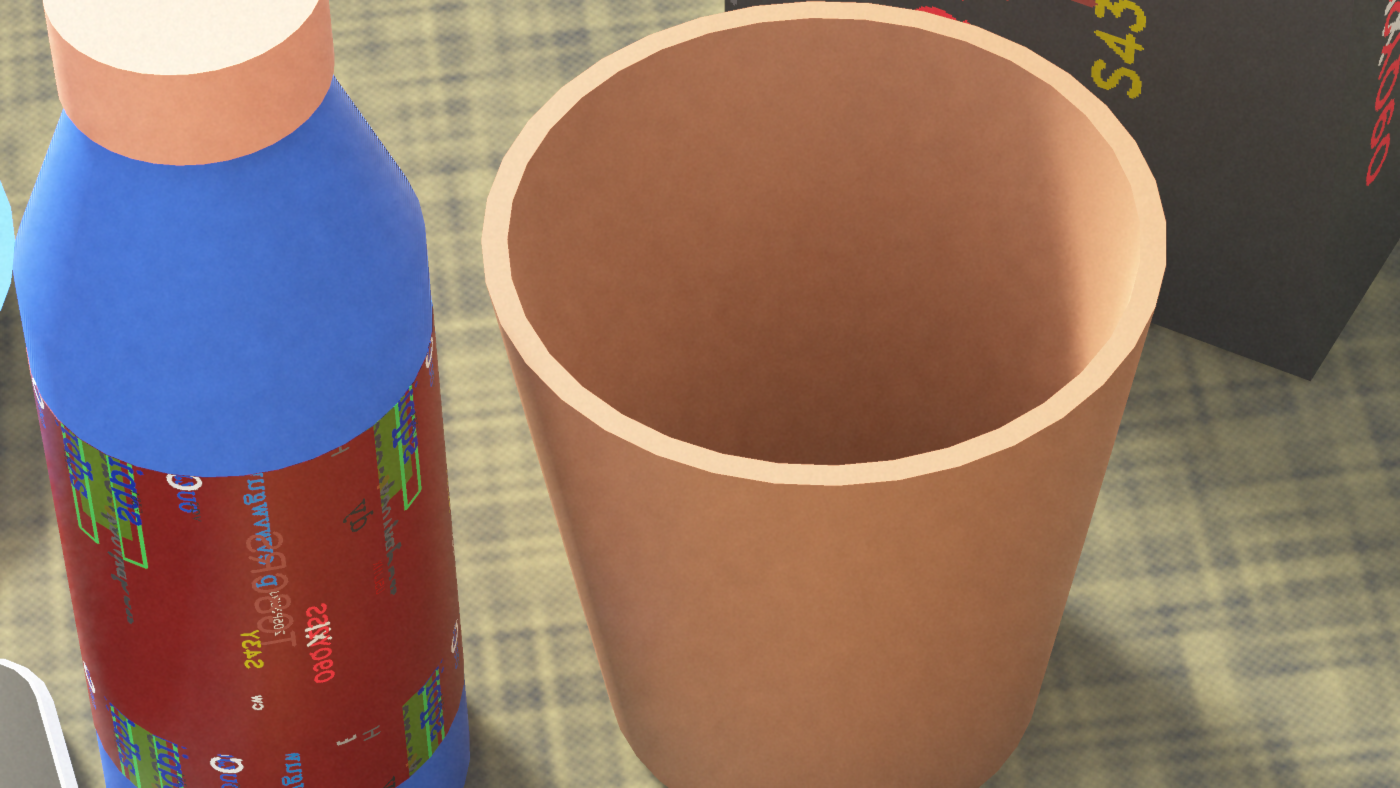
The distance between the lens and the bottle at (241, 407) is 503 millimetres.
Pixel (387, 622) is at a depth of 540 millimetres.
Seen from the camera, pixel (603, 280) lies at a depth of 567 millimetres.
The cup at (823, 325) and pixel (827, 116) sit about 32 millimetres from each other.
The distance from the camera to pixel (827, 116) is 569 millimetres.
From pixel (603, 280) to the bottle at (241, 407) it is 76 millimetres.
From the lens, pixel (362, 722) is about 549 millimetres away.
